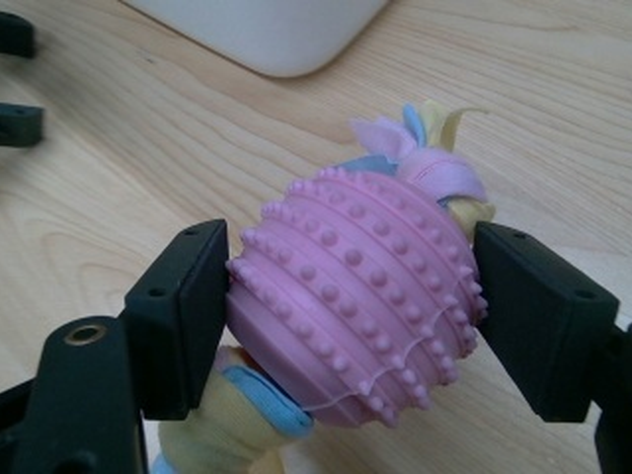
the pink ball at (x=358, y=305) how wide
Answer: 4.9 cm
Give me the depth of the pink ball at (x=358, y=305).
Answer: 7.5 cm
